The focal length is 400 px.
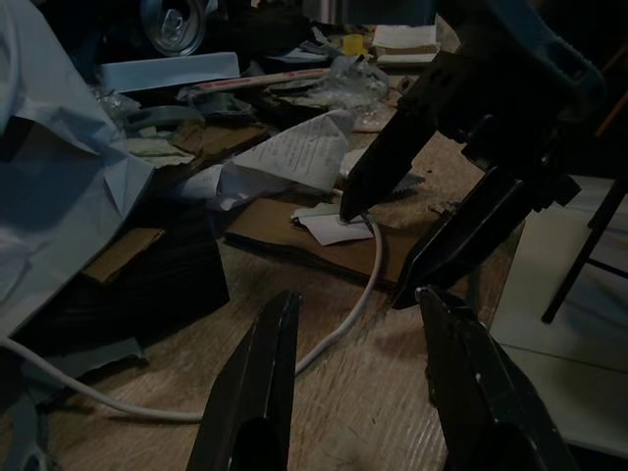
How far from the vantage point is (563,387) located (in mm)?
855

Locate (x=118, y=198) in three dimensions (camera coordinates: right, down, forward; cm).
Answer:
(-9.9, -1.8, 20.0)

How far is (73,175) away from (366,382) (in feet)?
0.56

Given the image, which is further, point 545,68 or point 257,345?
point 545,68

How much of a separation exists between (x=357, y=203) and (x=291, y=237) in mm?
44

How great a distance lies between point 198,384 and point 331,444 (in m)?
0.07

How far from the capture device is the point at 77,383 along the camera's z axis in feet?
0.56

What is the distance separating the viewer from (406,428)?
0.17 meters

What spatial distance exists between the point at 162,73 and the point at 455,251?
242 mm

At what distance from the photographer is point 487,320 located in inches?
7.94

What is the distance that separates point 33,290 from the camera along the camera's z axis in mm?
174

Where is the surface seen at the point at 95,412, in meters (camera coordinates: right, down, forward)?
(-0.097, 0.078, 0.176)

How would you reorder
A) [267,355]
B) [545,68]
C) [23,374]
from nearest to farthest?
[267,355] < [545,68] < [23,374]

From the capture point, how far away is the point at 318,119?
9.95 inches

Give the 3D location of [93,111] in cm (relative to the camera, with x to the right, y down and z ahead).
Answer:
(-11.0, -6.1, 19.7)

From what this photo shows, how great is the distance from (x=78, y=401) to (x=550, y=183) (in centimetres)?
22.5

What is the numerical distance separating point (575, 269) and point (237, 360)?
109.4cm

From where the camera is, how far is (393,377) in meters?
0.18

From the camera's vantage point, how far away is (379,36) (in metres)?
0.43

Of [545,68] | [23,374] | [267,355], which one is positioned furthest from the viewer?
[23,374]

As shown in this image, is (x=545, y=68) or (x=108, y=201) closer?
(x=545, y=68)

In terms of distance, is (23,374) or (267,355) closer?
(267,355)

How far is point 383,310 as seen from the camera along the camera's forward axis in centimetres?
20.8
